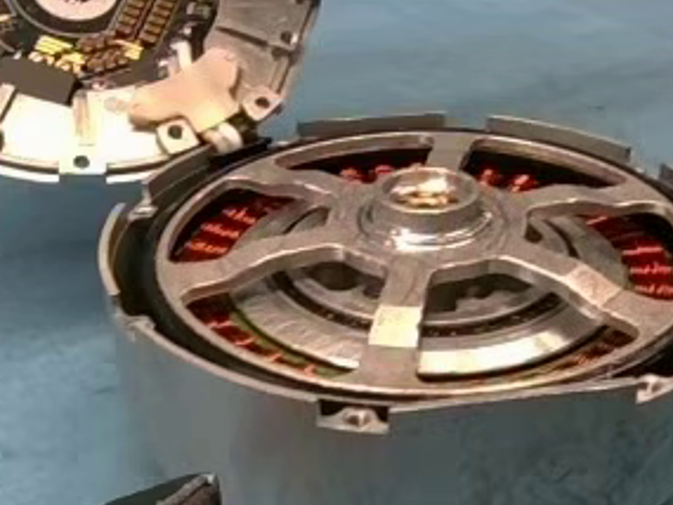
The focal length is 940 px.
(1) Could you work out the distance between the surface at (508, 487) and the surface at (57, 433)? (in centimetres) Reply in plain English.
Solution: Taking depth into account, the surface at (508, 487) and the surface at (57, 433) are 7.8 cm apart.
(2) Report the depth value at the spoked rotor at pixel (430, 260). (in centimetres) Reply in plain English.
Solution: From the viewpoint of this photo, the spoked rotor at pixel (430, 260) is 13.7 cm away.
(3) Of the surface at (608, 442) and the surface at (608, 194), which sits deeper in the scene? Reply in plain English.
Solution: Of the surface at (608, 442) and the surface at (608, 194), the camera is farther from the surface at (608, 194).
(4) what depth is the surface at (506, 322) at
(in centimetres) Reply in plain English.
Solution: The z-distance from the camera to the surface at (506, 322) is 12.8 cm.
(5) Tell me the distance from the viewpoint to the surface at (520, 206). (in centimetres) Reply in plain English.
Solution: The surface at (520, 206) sits 15.1 cm from the camera.
